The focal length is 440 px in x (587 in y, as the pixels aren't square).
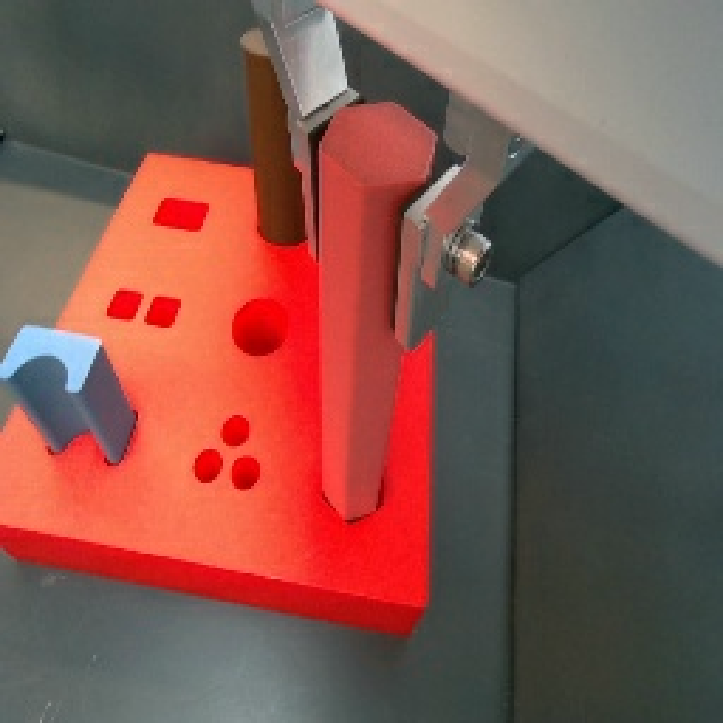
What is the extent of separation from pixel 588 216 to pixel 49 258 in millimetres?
431

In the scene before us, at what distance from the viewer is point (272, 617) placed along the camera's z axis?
24.8 centimetres

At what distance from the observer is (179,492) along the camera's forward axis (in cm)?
22.4

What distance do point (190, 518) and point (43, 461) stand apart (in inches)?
3.24

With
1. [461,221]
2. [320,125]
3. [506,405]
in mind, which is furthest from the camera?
[506,405]

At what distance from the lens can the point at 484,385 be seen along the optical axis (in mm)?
331

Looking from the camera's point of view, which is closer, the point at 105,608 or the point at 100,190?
the point at 105,608

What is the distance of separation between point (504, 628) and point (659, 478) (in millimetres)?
104

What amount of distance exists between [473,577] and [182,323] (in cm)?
21.3

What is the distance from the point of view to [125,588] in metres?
0.25

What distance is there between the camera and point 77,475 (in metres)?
0.22

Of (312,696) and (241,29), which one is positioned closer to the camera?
(312,696)

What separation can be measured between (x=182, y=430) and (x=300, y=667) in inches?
4.57

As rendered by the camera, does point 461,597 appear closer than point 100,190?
Yes

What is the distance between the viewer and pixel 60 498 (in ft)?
0.72

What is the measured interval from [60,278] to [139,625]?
0.733 ft

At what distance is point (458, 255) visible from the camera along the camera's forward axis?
0.11 meters

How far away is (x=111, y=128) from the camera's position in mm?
395

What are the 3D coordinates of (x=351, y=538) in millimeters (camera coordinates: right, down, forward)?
(-1, 66, 221)

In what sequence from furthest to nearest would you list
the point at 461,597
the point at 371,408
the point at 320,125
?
the point at 461,597 → the point at 371,408 → the point at 320,125

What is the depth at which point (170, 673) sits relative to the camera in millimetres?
231

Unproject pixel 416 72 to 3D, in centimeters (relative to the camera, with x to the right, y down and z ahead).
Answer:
(4.6, -15.9, 32.1)

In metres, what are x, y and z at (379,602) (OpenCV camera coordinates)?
(0.013, 0.088, 0.213)
